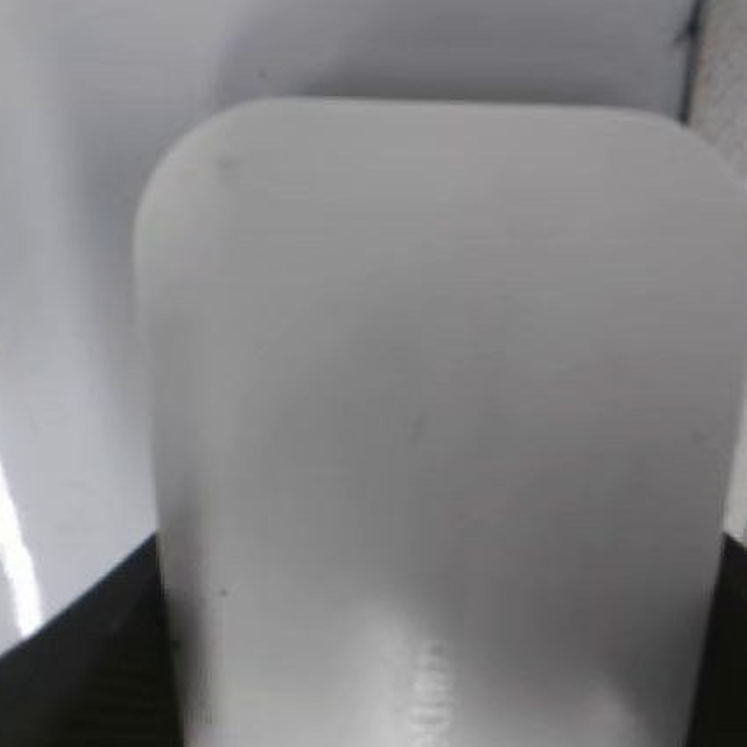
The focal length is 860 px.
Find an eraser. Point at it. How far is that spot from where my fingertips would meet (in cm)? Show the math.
Where the fingertips would meet: pixel (431, 564), depth ≈ 12.1 cm
Eraser: pixel (436, 401), depth ≈ 9.2 cm
Forward = object depth − fingertip depth = 9.2 − 12.1 = -2.9 cm
Right of the fingertips ≈ 0.1 cm
Down from the fingertips ≈ -2.4 cm
Distance = √(forward² + right² + down²) = √((-2.9)² + 0.1² + (-2.4)²) = 3.8 cm
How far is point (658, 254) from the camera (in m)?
0.09
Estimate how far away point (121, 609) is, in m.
0.09
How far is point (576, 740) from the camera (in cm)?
10.3
